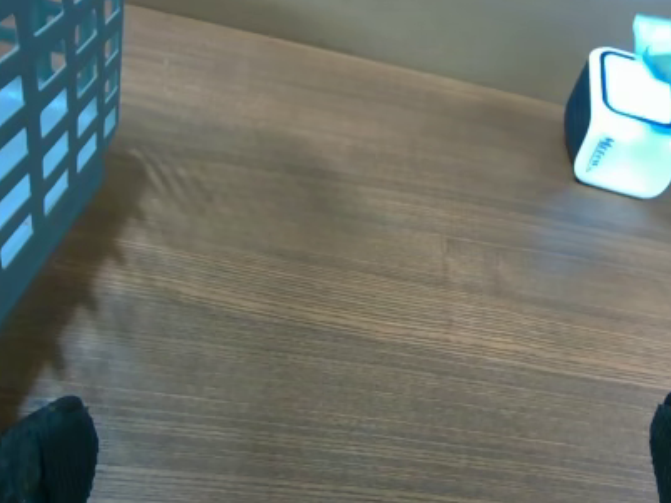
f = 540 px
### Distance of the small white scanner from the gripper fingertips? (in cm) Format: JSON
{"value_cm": 43.6}

